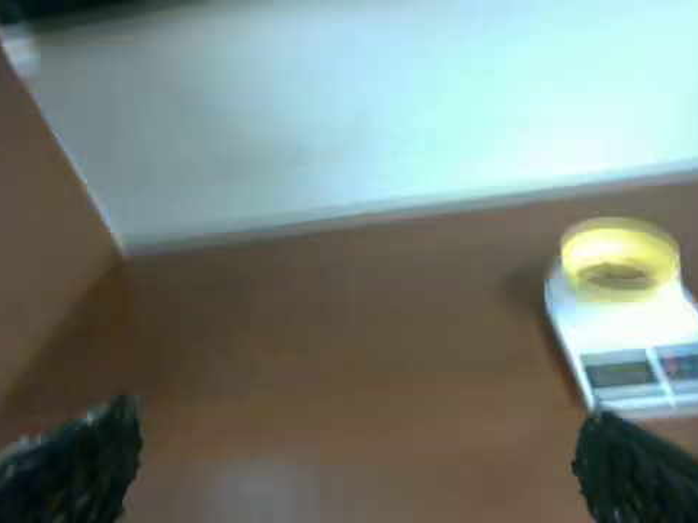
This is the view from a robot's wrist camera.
The camera is separated from the spot at x=682, y=485 by 6.6 cm.
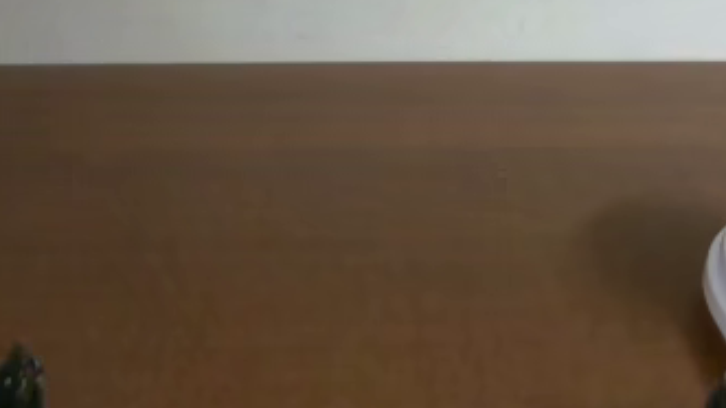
The camera is separated from the spot at x=84, y=295 by 37.2 cm.
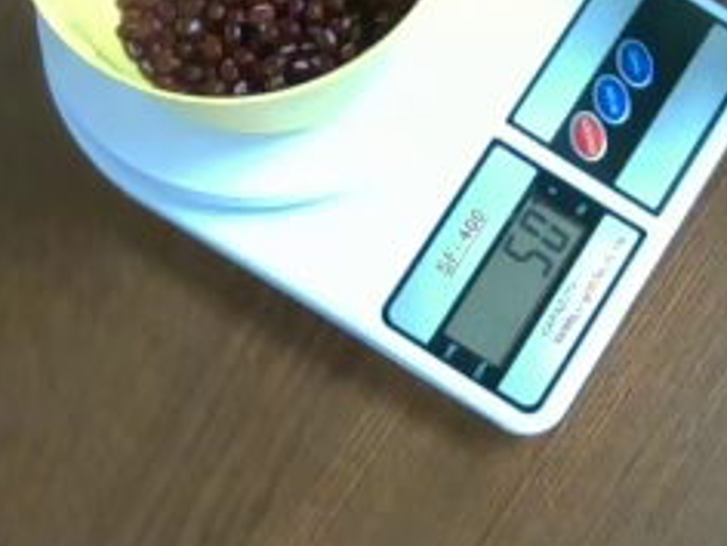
The camera is separated from the spot at x=611, y=137 by 31.3 cm.
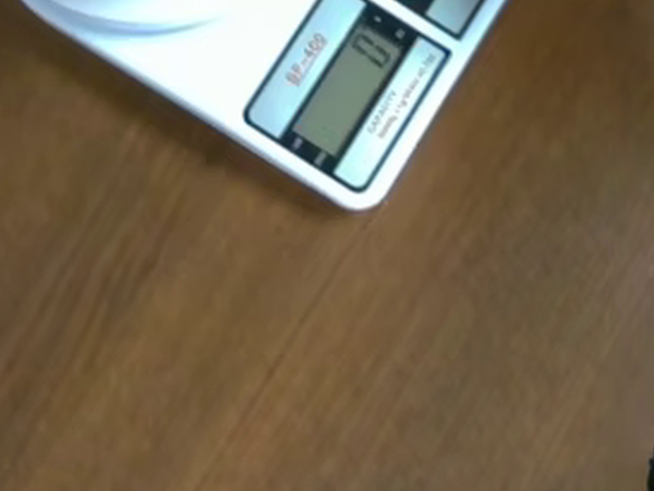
The camera is separated from the spot at x=132, y=417 by 30.2 cm.
